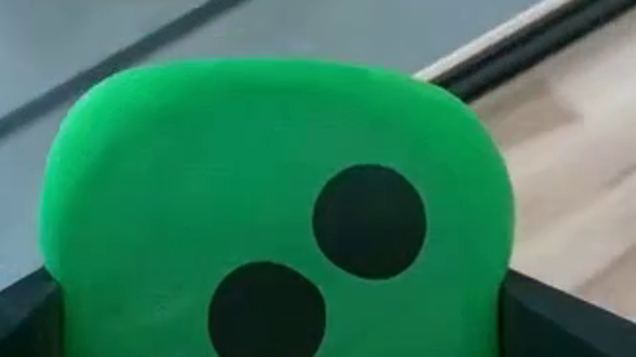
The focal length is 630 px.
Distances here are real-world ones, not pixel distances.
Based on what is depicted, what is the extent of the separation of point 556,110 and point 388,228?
35.5cm

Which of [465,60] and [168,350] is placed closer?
[168,350]

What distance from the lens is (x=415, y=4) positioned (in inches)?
64.42

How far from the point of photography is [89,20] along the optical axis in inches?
70.60

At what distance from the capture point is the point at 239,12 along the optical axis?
5.666 feet

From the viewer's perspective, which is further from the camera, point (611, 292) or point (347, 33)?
point (347, 33)

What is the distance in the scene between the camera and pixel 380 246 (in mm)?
94

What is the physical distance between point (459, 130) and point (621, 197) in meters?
0.323

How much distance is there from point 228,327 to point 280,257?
0.49 inches

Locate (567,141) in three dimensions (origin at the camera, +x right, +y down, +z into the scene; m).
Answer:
(0.149, -0.022, 0.406)

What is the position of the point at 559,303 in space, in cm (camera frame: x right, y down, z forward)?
(3.3, 1.8, 9.4)

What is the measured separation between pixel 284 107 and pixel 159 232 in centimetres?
2.6

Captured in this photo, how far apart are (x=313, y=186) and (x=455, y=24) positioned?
5.146ft

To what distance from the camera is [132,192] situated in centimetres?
9.0

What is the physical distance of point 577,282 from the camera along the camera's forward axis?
362 millimetres

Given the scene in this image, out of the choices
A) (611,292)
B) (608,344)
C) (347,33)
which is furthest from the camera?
(347,33)

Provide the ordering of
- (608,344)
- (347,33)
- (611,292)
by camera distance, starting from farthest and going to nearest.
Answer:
(347,33), (611,292), (608,344)

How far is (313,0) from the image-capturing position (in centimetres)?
170.3

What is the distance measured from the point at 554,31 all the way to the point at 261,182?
1.277 feet

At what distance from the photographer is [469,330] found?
95 mm

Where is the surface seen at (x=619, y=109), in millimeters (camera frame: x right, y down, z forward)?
(182, -43, 413)

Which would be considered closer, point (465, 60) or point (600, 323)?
point (600, 323)

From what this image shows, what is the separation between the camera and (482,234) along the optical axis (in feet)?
0.317
